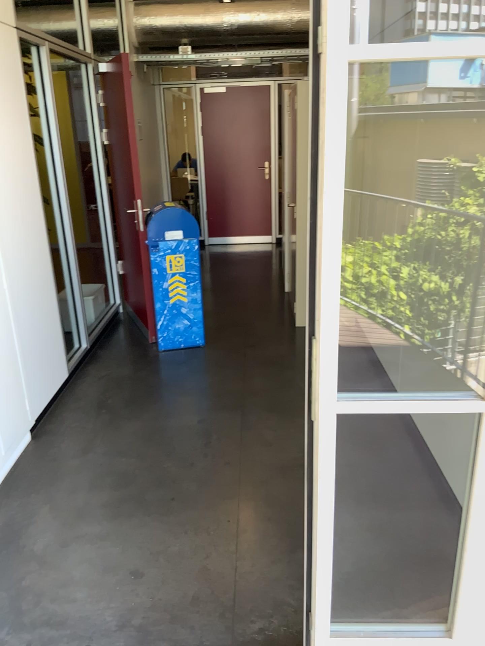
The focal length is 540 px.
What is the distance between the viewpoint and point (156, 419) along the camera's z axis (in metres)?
3.16

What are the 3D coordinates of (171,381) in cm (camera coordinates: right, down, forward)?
(-47, 44, 363)

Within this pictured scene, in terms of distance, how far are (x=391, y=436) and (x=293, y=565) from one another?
1.01 metres

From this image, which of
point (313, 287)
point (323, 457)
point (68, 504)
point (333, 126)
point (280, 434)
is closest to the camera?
point (333, 126)

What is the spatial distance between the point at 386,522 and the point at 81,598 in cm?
122

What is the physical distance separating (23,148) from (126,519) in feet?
6.45

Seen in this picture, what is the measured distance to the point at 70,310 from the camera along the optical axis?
3664mm

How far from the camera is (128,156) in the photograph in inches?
149

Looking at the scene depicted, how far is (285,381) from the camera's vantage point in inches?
140

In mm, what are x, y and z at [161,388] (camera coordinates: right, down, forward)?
(-521, 476, 3531)

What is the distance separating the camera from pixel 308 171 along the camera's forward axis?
1.20m

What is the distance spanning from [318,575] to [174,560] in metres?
0.83

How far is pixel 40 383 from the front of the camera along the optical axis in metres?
3.10

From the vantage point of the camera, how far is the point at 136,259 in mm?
4289

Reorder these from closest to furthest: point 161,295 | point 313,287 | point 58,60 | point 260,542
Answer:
point 313,287, point 260,542, point 58,60, point 161,295

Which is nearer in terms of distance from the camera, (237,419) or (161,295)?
(237,419)

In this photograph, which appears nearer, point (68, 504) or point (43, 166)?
point (68, 504)

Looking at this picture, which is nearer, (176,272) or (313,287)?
(313,287)

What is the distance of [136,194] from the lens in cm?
392

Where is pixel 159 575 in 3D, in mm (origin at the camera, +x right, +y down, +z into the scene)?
(-312, 983, 2045)

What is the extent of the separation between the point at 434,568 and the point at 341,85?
179cm

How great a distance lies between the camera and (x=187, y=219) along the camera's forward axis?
3.92 meters

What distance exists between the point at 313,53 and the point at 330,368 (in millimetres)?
694
